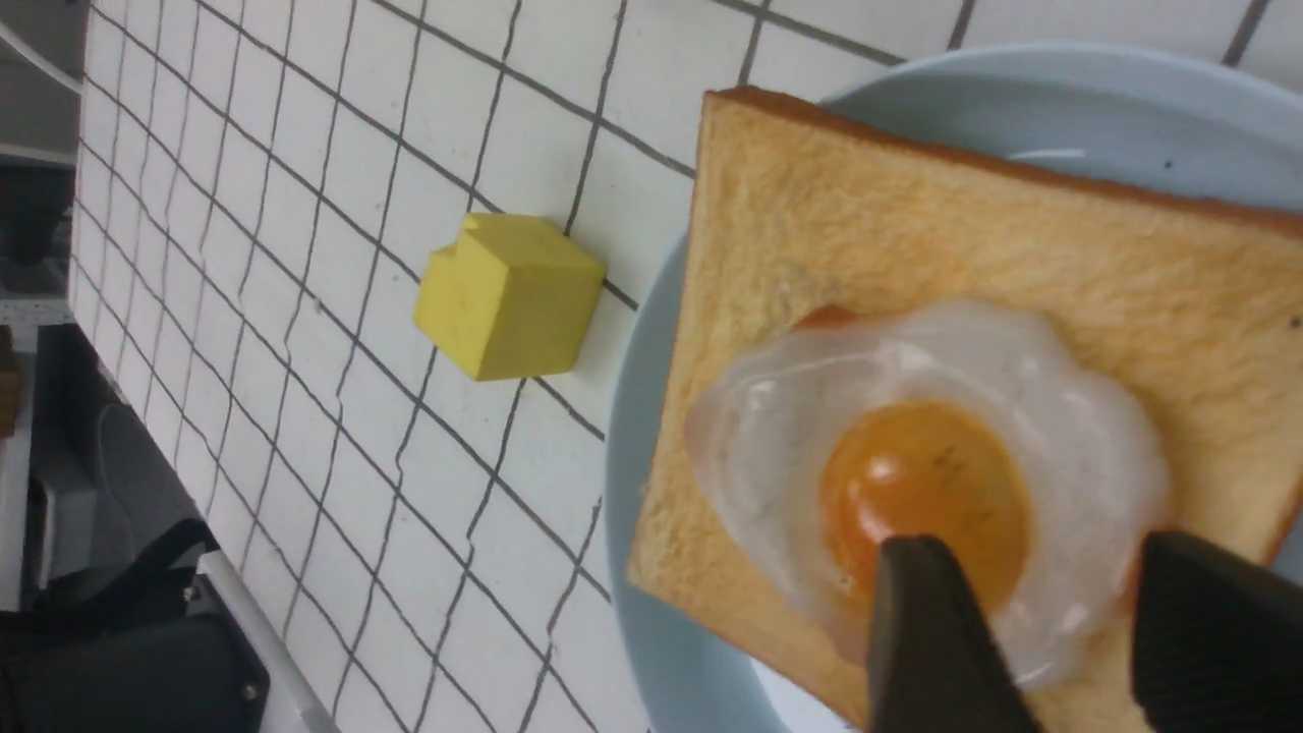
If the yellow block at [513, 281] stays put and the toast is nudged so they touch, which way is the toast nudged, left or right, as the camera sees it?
left
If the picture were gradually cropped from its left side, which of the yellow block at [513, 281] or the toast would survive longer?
the toast
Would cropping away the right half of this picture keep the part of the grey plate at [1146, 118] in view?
no
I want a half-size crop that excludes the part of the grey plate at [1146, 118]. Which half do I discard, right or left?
right
